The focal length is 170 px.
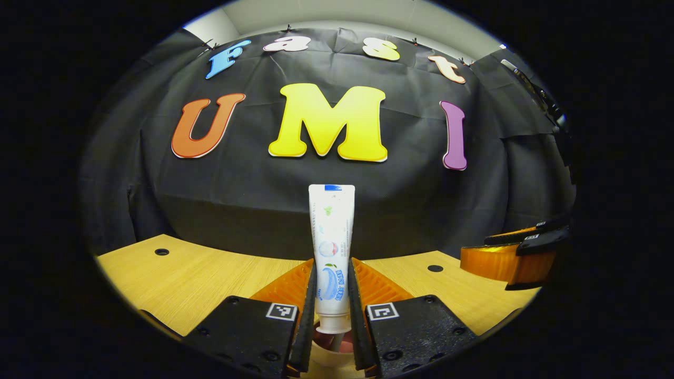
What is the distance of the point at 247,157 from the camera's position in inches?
17.00

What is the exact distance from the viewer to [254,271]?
1.104 feet

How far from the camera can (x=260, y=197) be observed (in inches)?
17.10

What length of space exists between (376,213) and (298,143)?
32.8 centimetres

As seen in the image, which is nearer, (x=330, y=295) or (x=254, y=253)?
(x=330, y=295)

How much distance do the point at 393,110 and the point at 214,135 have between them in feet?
1.945

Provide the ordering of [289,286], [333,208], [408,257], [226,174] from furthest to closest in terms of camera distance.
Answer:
[408,257] > [226,174] > [333,208] > [289,286]

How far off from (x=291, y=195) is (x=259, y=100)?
0.389 meters

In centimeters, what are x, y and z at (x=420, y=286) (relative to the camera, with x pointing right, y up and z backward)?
(19.4, -24.1, -30.2)

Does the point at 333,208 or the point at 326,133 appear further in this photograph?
the point at 326,133

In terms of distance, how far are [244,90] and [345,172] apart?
51.4 cm

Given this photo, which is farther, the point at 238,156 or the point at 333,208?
the point at 238,156

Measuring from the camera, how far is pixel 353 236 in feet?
1.576

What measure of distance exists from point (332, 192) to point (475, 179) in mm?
666

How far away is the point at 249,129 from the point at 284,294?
1.704 ft

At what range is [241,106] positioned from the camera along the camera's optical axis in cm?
43.0

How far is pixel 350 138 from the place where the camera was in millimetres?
461

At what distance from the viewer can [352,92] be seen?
454 millimetres

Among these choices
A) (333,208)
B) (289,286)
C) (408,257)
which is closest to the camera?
(289,286)

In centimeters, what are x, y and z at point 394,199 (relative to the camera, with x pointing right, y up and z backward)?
(17.2, -1.4, -48.3)

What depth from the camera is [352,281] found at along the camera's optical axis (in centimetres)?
10.4

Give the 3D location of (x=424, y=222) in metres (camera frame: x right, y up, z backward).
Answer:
(0.302, -0.108, -0.516)

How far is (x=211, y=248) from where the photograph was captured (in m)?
0.397
